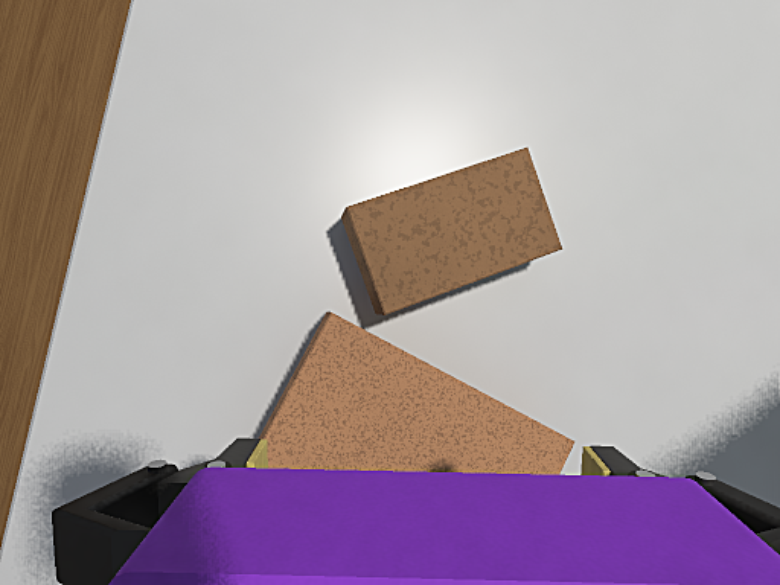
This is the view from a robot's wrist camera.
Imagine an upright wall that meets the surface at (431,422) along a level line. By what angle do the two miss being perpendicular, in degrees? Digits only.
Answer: 0
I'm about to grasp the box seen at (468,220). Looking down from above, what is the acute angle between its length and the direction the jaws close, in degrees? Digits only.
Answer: 21
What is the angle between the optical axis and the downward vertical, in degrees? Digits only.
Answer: 10
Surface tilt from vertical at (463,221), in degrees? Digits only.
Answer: 90
